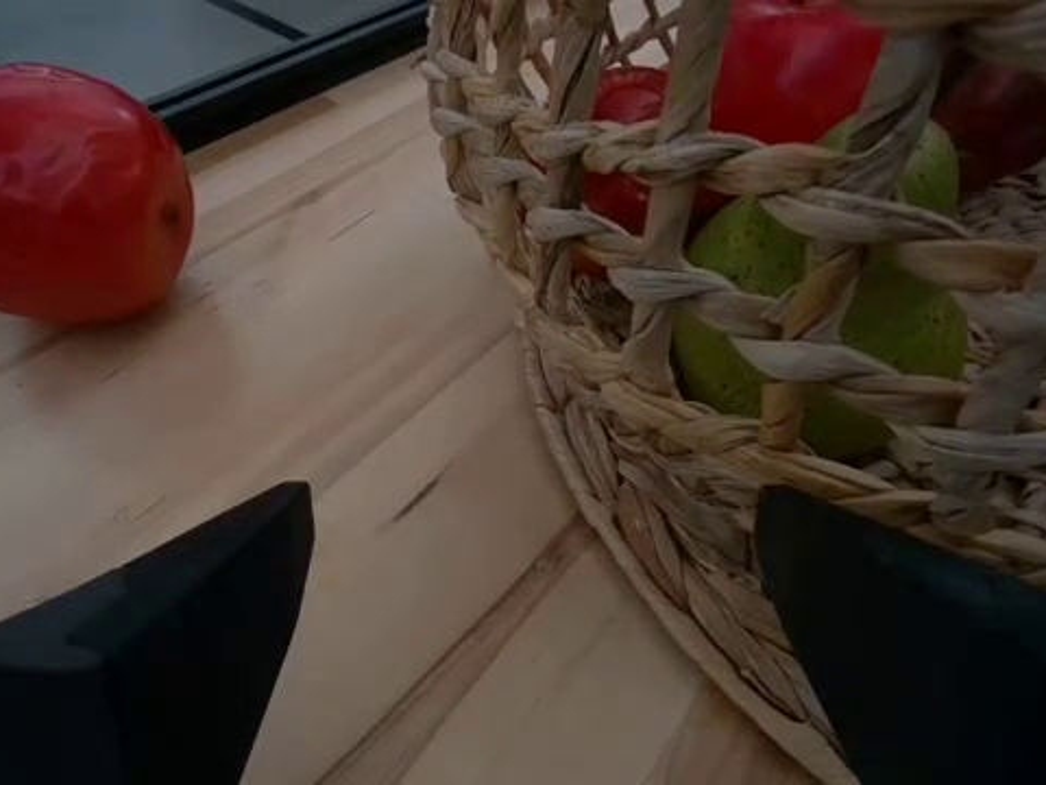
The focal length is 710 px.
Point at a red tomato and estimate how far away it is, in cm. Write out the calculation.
Location: (40, 166)
Endpoints: (19, 312), (73, 72)
Span in the image = sqrt((73 - 19)^2 + (312 - 72)^2) = 246 px
Real span ≈ 7.8 cm
Depth = focal length * real span / span in the image = 710 * 7.8 / 246 = 22.5 cm
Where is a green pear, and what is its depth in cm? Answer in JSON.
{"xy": [903, 319], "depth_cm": 14.5}
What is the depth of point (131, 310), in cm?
24.7
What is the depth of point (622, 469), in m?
0.214
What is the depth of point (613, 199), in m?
0.128
